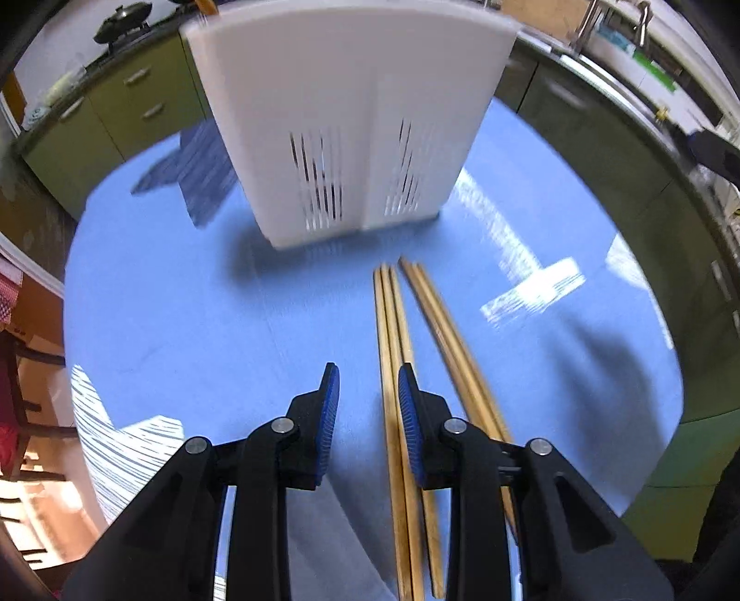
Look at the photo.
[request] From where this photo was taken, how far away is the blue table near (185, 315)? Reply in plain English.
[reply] About 17.3 centimetres from the camera.
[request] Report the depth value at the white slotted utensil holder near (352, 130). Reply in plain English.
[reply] Somewhere near 11.5 centimetres.
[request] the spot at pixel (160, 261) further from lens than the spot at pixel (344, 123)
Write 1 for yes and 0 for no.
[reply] 1
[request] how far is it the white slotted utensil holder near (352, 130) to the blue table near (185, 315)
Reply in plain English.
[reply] I'd say 16.2 centimetres.
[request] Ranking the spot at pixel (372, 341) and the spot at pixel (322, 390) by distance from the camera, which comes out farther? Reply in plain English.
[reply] The spot at pixel (372, 341) is farther.
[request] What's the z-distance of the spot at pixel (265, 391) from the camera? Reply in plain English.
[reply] I'd estimate 15.9 centimetres.
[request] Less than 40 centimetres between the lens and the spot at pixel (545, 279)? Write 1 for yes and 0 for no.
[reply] 1
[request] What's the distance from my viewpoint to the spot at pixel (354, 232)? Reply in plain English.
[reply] I'd say 20.4 centimetres.
